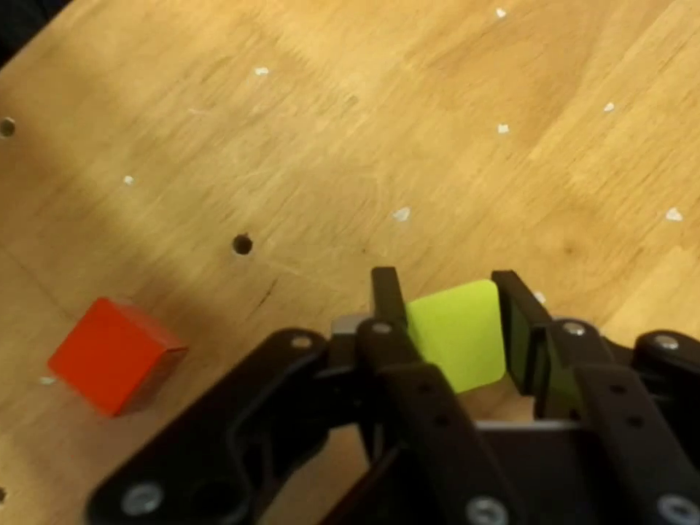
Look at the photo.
(1) Could you check which is nearer to the camera, pixel (x=159, y=321) or pixel (x=421, y=440)?
[A] pixel (x=421, y=440) [B] pixel (x=159, y=321)
Solution: A
(2) Is pixel (x=535, y=49) further back in the scene than pixel (x=320, y=443)?
[A] Yes [B] No
Solution: A
(3) Compute the depth of pixel (x=168, y=447) in camera coordinates.
[A] 14.1 inches [B] 3.4 inches [C] 6.9 inches
Solution: B
(4) So how far away from us is pixel (x=536, y=200) in this picture?
[A] 20.6 inches [B] 9.5 inches
Solution: B
(5) What's the depth to pixel (x=71, y=446)?
[A] 2.7 inches [B] 5.0 inches [C] 9.4 inches
Solution: C
(6) Distance from pixel (x=535, y=49) to pixel (x=168, y=447)?
[A] 4.4 inches [B] 9.5 inches [C] 0.9 inches [D] 2.0 inches
Solution: B
